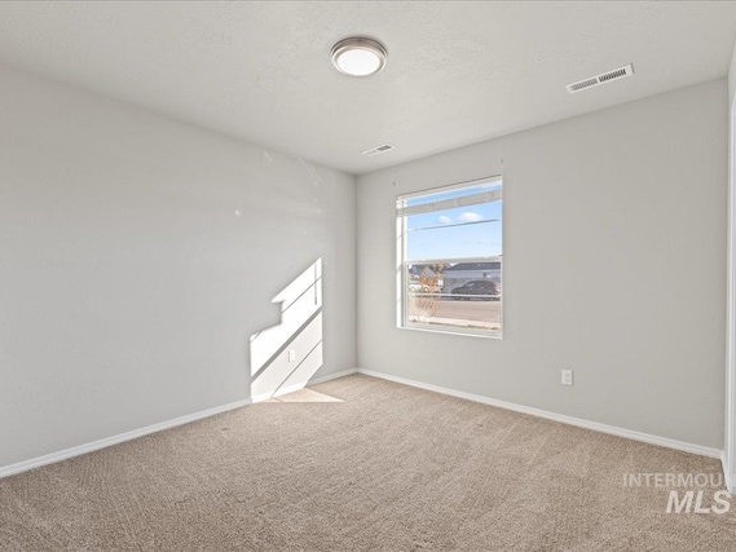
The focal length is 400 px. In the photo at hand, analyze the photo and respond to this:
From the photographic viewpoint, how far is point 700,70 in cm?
255

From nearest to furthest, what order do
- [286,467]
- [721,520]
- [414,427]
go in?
[721,520] < [286,467] < [414,427]

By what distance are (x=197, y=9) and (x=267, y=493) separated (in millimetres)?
2616

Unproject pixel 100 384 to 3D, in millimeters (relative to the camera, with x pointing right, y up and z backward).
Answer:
(-1943, -789, -2872)

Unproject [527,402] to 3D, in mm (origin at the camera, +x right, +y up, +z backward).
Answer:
(1425, -1137, -3542)

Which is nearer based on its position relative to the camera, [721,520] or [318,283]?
[721,520]

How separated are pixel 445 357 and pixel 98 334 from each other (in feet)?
10.1

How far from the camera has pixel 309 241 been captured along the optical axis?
4.47m

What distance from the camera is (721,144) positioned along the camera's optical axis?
2.62 m

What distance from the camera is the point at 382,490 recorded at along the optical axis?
2.30 m

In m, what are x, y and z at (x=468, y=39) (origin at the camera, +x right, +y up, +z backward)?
(0.57, 1.33, -2.23)

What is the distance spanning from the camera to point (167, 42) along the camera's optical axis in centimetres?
225

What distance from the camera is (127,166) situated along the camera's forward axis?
303cm

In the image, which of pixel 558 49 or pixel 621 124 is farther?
pixel 621 124

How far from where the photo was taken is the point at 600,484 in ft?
7.66

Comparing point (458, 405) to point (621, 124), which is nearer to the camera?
point (621, 124)

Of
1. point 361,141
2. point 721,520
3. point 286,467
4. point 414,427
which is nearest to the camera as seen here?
point 721,520

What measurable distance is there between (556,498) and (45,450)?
10.5 feet

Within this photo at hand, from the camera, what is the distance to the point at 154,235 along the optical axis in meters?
3.18

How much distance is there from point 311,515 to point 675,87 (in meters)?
3.61

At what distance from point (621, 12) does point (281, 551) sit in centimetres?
310

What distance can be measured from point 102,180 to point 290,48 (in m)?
1.73

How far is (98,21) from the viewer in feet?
6.81
